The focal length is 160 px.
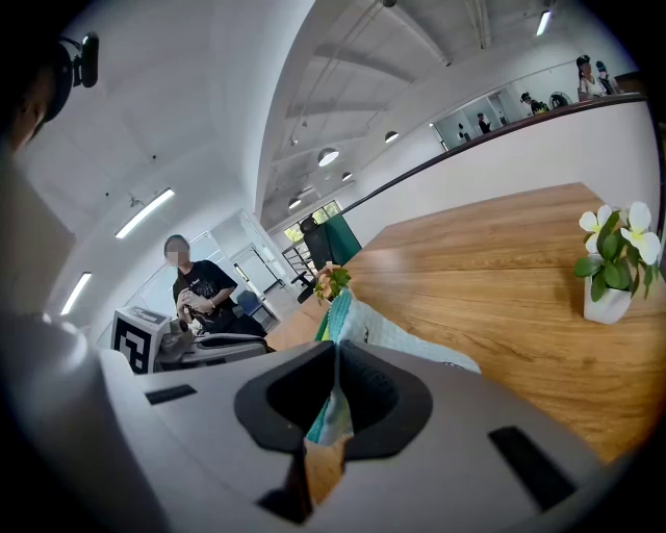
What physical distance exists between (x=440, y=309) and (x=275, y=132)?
2042 millimetres

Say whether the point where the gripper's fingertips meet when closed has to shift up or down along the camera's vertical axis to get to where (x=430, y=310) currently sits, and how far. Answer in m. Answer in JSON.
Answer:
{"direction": "down", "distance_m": 0.039}

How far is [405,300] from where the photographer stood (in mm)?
346

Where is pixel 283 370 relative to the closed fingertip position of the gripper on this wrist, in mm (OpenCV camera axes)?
(-19, -1, -40)

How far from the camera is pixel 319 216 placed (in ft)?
18.725

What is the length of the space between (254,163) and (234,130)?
0.665 m

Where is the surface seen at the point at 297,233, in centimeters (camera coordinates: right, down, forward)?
(-136.2, -105.5, 534.0)

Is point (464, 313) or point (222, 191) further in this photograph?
point (222, 191)

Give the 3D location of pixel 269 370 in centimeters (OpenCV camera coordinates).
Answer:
(-3.3, 5.2, 6.5)

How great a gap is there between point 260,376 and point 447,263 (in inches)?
17.23

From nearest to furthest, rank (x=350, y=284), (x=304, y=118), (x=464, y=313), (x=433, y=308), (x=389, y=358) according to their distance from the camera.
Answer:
(x=389, y=358)
(x=464, y=313)
(x=433, y=308)
(x=350, y=284)
(x=304, y=118)

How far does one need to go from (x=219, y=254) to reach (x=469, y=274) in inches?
154.10

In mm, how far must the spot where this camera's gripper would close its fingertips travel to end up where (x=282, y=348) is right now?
438

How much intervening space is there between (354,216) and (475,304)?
1.028 m

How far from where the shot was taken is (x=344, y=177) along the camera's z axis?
19.907ft

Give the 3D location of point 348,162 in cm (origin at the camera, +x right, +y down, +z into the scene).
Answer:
(49.1, -418.1, 585.4)

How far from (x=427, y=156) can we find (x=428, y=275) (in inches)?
234.12

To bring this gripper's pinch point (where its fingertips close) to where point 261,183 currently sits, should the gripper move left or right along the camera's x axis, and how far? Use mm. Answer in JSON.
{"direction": "left", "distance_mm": 1221}

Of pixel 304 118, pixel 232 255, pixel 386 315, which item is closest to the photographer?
pixel 386 315

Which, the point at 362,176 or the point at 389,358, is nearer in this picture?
the point at 389,358

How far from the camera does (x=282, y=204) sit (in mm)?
5094

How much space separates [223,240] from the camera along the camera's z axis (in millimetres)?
3475

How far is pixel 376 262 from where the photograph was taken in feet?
2.003

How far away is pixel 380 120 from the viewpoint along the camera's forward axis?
404.0 centimetres

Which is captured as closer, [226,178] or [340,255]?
[340,255]

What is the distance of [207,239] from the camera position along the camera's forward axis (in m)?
2.834

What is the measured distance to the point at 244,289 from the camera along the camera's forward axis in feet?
10.501
